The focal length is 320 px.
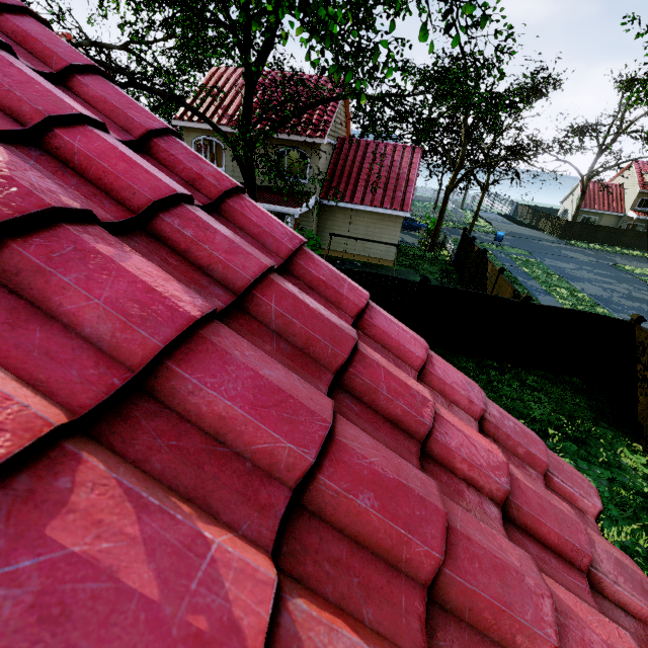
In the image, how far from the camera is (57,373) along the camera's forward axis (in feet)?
2.36

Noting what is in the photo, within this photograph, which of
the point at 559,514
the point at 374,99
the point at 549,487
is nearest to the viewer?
the point at 559,514

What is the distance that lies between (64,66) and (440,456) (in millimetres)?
2644

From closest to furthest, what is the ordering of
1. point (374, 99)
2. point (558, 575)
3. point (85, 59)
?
point (558, 575) → point (85, 59) → point (374, 99)

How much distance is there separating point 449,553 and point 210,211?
180 centimetres

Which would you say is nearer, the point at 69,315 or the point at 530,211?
the point at 69,315

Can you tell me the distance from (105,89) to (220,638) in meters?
2.35

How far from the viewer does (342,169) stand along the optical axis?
19.4 meters

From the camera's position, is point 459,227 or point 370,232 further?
point 459,227

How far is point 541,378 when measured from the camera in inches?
400

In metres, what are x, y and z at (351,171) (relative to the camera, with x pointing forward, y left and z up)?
(19.28, -1.66, 9.07)

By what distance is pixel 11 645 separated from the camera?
41 cm

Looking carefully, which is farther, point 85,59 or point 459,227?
point 459,227

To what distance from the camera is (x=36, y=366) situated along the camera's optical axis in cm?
71

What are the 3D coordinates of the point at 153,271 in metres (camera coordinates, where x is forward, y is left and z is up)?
(1.01, 0.53, 0.16)

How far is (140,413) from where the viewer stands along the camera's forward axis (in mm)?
798

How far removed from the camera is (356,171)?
1909 centimetres

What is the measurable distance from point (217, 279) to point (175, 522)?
35.0 inches

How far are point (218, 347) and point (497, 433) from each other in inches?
71.4

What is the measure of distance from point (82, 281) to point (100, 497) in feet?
1.79

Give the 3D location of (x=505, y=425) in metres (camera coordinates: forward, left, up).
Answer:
(2.03, -1.14, -0.64)

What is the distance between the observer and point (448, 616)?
0.94 metres

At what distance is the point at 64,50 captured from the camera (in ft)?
5.55
